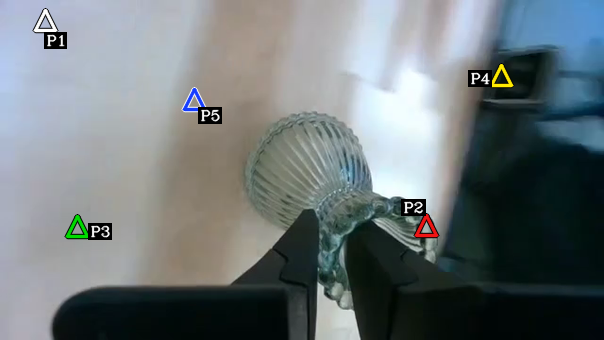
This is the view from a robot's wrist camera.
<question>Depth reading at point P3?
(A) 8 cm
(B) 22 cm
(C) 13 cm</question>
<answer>C</answer>
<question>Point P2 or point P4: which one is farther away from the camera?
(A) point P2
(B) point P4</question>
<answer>B</answer>
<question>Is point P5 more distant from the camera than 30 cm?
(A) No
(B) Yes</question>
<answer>A</answer>
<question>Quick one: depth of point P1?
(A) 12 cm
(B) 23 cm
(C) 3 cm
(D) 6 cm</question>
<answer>A</answer>
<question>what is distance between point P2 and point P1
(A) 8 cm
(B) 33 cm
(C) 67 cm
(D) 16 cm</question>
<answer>D</answer>
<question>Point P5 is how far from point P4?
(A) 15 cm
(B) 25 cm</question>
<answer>B</answer>
